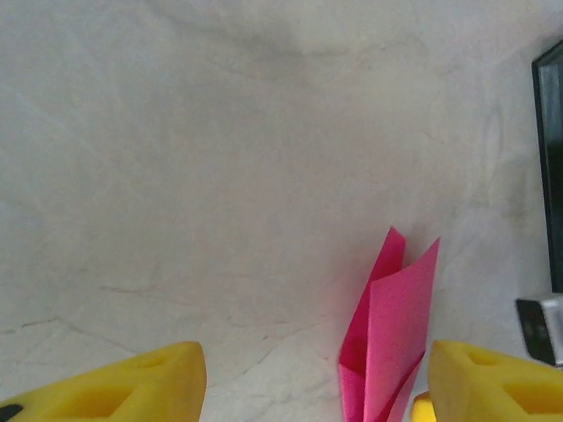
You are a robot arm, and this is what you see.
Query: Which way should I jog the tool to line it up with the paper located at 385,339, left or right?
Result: Hmm, right.
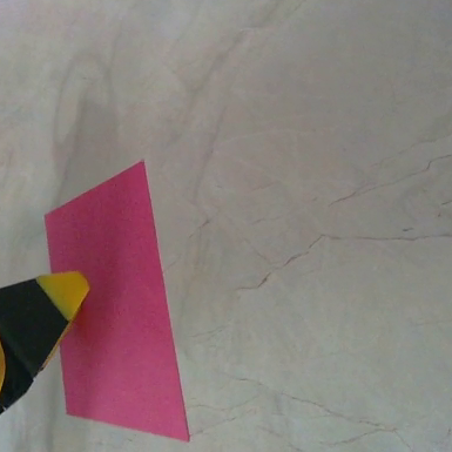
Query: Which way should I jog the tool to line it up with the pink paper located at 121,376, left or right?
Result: Hmm, left.
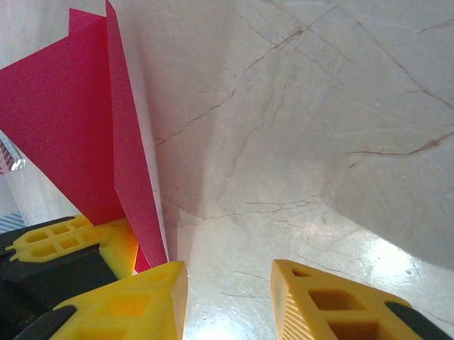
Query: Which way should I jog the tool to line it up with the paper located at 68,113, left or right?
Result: Hmm, left.
